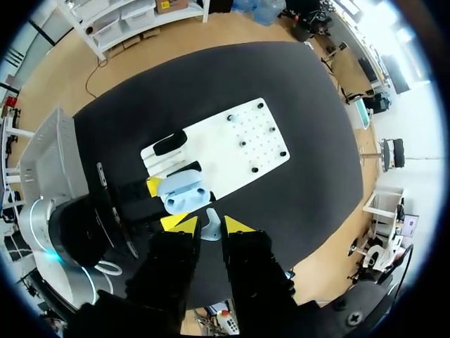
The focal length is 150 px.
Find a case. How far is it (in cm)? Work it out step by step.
Position in the image: (181, 193)
Opposite edges: (163, 202), (203, 182)
Apparent span = √((203 − 163)² + (202 − 182)²) = 45 px
Actual span ≈ 4.8 cm
Distance = focal length × actual span / apparent span = 150 × 4.8 / 45 = 16.0 cm
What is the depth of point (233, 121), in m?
0.303
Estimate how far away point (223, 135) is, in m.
0.300
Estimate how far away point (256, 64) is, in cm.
32.0
